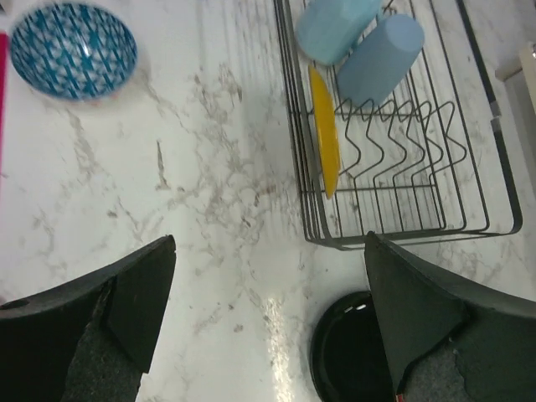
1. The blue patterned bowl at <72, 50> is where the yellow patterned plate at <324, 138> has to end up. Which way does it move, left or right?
left
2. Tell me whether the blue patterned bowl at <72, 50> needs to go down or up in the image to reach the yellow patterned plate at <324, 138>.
down
